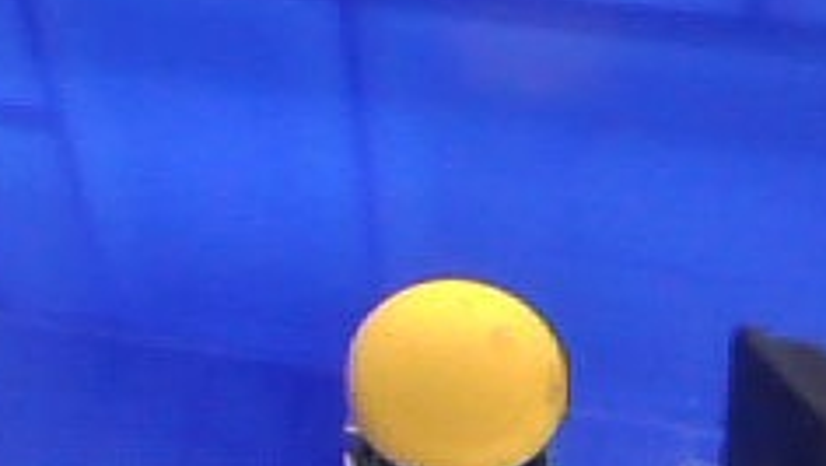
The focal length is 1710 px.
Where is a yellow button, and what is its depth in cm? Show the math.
Pixel: (460, 373)
Edge pixels: (348, 383), (568, 383)
Size in pixels = 568 - 348 = 220 px
True size: about 3.7 cm
Distance = focal length * true size / size in pixels = 1710 * 3.7 / 220 = 28.8 cm
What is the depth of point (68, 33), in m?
0.319
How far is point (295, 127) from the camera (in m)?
0.322
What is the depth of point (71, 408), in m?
0.379
